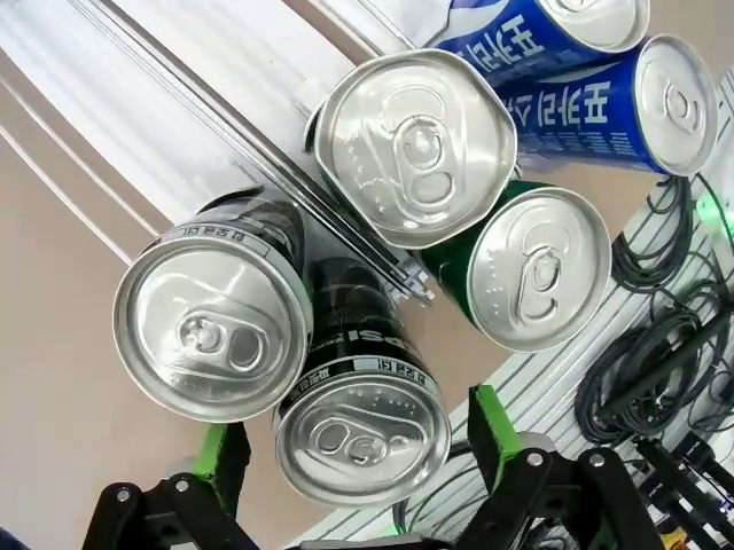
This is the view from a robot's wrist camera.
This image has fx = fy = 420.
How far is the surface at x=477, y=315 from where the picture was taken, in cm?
Maybe 11.8 cm.
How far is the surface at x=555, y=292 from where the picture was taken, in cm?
Maybe 11.8 cm.
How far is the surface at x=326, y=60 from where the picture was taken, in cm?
Maybe 21.0 cm.
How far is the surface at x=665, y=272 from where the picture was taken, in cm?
Maybe 44.4 cm.
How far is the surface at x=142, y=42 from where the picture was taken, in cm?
Maybe 19.1 cm.
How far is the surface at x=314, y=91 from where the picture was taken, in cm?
Maybe 21.4 cm.
